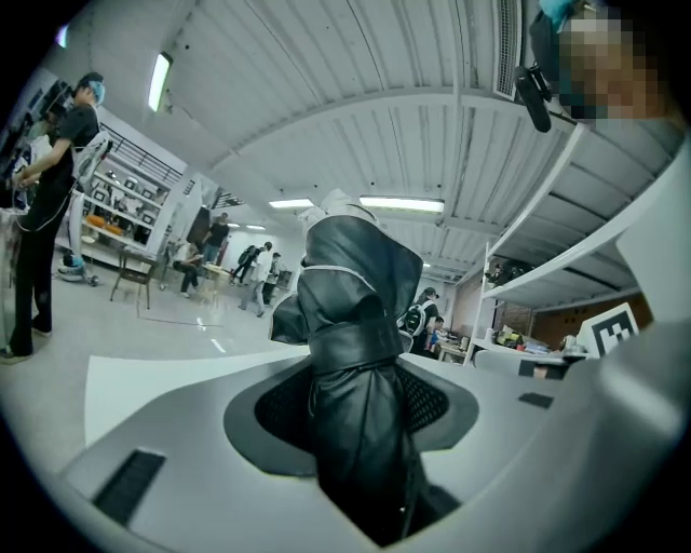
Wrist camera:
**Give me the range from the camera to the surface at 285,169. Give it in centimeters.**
260.5

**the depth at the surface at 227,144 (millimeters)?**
2011

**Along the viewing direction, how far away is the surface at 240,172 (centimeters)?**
292.9

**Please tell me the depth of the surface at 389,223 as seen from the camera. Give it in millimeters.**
3491

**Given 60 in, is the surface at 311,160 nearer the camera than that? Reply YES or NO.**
NO

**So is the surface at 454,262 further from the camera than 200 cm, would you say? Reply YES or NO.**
YES

